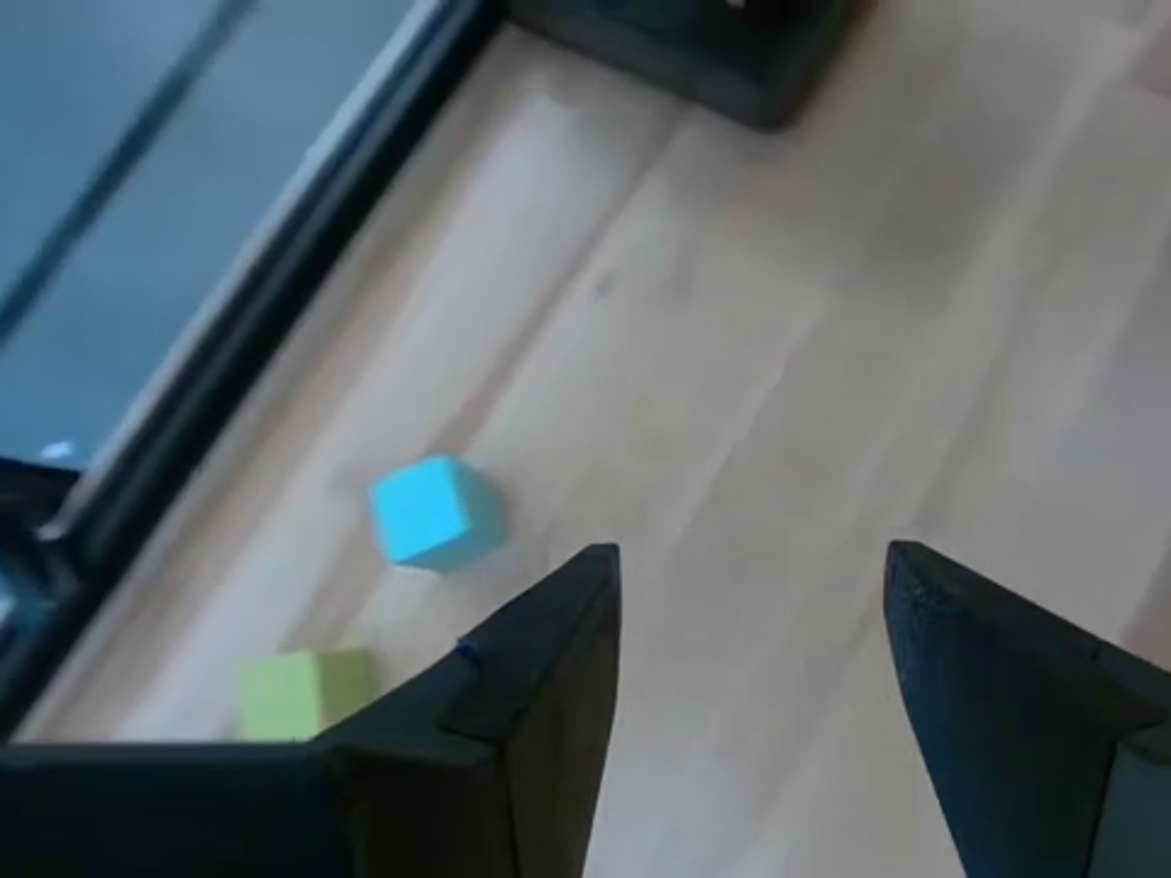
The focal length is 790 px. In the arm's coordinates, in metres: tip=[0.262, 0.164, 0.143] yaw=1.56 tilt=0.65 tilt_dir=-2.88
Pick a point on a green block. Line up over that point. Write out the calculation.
Green block: at (306, 696)
Where the gripper would land: (819, 633)
Error right in the image ≈ -0.163 m
Error up in the image ≈ -0.021 m
Image right, in the arm's axes = (cos(yaw), sin(yaw)) = (cos(1.56), sin(1.56)) = (0.011, 1.000)
Image up, in the arm's axes = (-sin(yaw), cos(yaw)) = (-1.000, 0.011)
Move = error right × image right + error up × image up = -0.163 × (0.011, 1.000) + (-0.021) × (-1.000, 0.011) = (0.019, -0.163) m
New position = tip + move = (0.262, 0.164) + (0.019, -0.163) = (0.281, 0.001) m
Distance to move = √(0.019² + (-0.163)²) = 0.164 m
Lined up before the move (within 0.02 m)? 0.164 ≥ 0.02, so no
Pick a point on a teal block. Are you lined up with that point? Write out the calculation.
Teal block: at (425, 510)
Where the gripper would land: (819, 633)
Error right in the image ≈ -0.125 m
Error up in the image ≈ 0.039 m
Image right, in the arm's axes = (cos(yaw), sin(yaw)) = (cos(1.56), sin(1.56)) = (0.011, 1.000)
Image up, in the arm's axes = (-sin(yaw), cos(yaw)) = (-1.000, 0.011)
Move = error right × image right + error up × image up = -0.125 × (0.011, 1.000) + 0.039 × (-1.000, 0.011) = (-0.040, -0.125) m
New position = tip + move = (0.262, 0.164) + (-0.040, -0.125) = (0.222, 0.039) m
Distance to move = √((-0.040)² + (-0.125)²) = 0.131 m
Lined up (within 0.02 m)? 0.131 ≥ 0.02, so no
